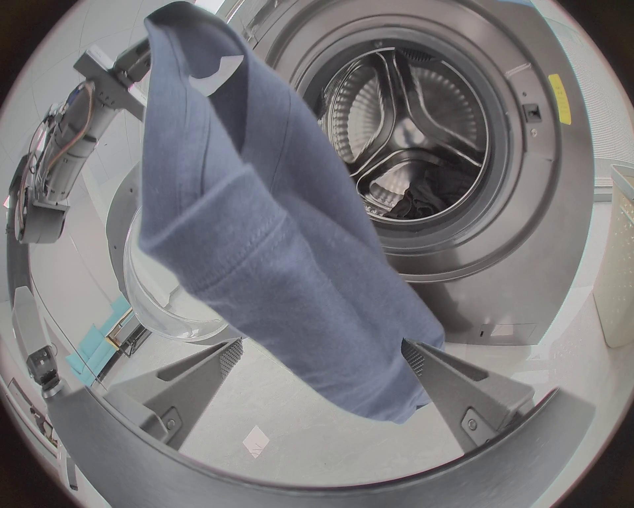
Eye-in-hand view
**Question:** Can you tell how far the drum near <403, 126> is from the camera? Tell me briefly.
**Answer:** Somewhere near 35.6 cm.

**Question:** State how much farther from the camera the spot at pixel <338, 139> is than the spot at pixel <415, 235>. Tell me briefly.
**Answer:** Just about 24.8 cm.

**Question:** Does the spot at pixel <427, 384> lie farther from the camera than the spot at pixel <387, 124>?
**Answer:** no

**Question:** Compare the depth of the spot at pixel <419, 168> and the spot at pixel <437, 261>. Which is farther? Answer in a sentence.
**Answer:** My answer is the spot at pixel <419, 168>.

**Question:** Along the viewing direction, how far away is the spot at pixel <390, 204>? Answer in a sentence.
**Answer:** Its depth is about 54.6 cm.

